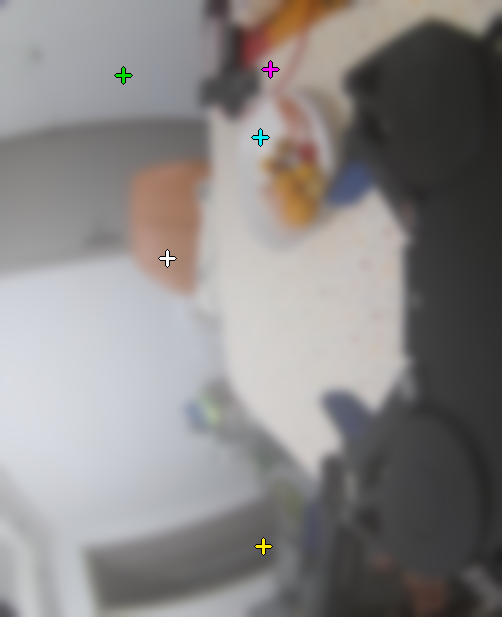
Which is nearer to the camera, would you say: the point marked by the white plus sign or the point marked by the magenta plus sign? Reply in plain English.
Of the point marked by the magenta plus sign and the point marked by the white plus sign, the one nearer the lens is the point marked by the magenta plus sign.

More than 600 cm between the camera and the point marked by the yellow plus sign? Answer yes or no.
no

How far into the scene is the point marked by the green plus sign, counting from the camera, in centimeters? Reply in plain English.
The distance between the lens and the point marked by the green plus sign is 90.7 cm.

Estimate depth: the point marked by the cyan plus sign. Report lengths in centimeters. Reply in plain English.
The point marked by the cyan plus sign is at a depth of 37.0 cm.

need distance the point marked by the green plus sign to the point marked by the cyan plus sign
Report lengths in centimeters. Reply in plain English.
The distance of the point marked by the green plus sign from the point marked by the cyan plus sign is about 113.1 cm.

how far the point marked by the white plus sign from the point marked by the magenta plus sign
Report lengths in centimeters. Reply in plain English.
Taking depth into account, the point marked by the white plus sign and the point marked by the magenta plus sign are 73.0 cm apart.

